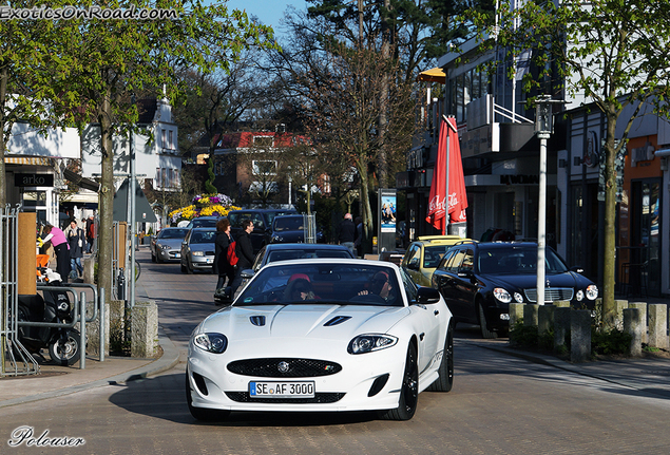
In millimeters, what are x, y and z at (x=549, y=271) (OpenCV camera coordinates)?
(3568, 738, 16749)

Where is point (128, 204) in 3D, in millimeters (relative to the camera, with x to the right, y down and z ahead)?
(-3535, -397, 17189)

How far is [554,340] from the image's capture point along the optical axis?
13.2 m

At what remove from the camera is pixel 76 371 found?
11.1m

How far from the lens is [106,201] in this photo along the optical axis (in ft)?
49.5

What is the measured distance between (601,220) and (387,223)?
24.0 ft

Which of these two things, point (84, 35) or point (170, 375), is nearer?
point (170, 375)

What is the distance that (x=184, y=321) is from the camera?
1813 cm

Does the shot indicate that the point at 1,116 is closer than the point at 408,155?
Yes

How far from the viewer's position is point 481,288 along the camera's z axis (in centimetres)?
1590

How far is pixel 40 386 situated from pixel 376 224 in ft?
150

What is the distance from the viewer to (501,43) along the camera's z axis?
14.5 m

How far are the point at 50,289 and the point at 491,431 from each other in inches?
236

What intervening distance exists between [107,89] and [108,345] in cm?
450

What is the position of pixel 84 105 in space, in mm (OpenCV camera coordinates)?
(-4192, -2052, 16861)

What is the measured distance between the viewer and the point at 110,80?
16.3 metres

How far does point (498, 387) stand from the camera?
10094 mm

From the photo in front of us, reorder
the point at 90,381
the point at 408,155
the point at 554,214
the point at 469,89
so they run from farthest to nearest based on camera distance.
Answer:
the point at 408,155 > the point at 469,89 > the point at 554,214 > the point at 90,381

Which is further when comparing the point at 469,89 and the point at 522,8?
the point at 469,89

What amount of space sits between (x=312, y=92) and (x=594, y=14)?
31.9m

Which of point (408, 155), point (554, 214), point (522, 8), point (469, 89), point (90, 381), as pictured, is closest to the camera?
point (90, 381)

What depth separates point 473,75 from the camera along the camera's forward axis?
40.0 meters

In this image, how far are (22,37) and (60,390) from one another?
7666 mm
